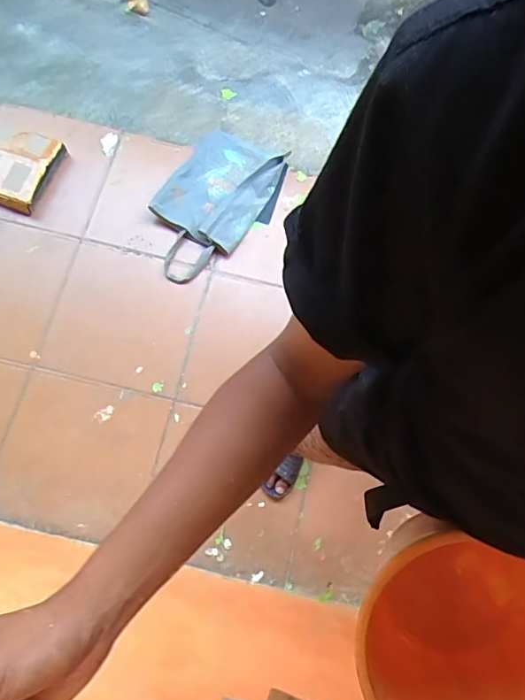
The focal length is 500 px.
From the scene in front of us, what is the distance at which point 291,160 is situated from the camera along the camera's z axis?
1.665 metres

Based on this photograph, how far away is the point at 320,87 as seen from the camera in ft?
6.665

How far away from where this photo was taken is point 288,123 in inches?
72.01

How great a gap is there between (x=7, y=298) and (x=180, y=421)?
2.086ft

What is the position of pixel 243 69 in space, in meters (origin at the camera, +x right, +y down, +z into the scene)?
(-0.075, -1.126, 1.991)

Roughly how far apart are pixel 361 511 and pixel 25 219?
1.319 meters

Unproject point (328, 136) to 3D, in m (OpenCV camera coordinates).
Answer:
(0.241, -0.785, 1.827)

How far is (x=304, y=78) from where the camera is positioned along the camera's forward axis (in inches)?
80.92

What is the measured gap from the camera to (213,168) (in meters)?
1.602

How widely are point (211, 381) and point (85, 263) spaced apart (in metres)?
0.519

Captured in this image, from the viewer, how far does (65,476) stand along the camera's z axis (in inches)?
51.80

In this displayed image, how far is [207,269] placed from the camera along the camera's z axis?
1.532 m

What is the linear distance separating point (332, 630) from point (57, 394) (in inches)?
36.43

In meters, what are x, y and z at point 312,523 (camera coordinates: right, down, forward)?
(0.131, 0.457, 1.340)

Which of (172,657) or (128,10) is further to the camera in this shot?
(128,10)

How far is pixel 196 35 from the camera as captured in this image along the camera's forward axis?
208.4 cm

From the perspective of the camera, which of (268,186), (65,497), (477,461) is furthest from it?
(268,186)

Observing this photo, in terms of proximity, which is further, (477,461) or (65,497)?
(65,497)

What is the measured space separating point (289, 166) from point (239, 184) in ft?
0.620

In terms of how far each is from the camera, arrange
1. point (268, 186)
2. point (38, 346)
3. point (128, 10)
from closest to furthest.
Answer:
point (38, 346)
point (268, 186)
point (128, 10)

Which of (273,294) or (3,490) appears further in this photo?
(273,294)

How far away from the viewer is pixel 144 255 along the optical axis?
1.515m

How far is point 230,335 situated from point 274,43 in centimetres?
143.4
